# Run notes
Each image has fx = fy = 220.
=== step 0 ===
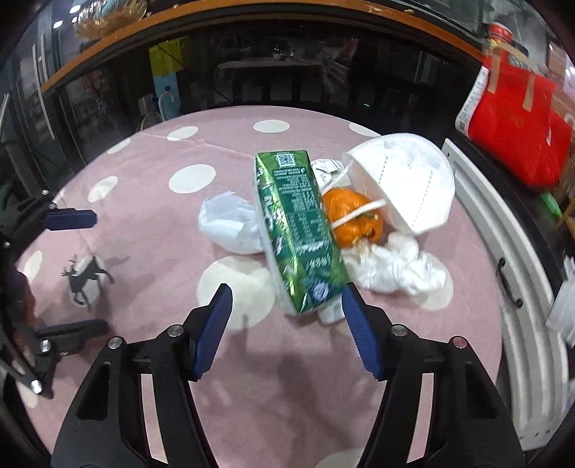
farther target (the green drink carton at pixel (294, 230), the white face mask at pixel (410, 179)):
the white face mask
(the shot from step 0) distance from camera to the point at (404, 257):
0.157 m
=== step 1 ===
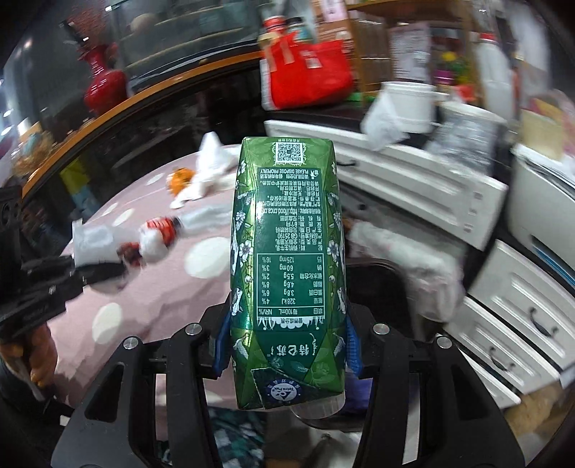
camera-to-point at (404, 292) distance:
0.342 m
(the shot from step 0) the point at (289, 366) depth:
0.141 m
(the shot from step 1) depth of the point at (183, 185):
0.383 m
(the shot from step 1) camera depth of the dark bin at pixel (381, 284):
0.413 m
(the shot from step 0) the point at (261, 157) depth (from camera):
0.156 m
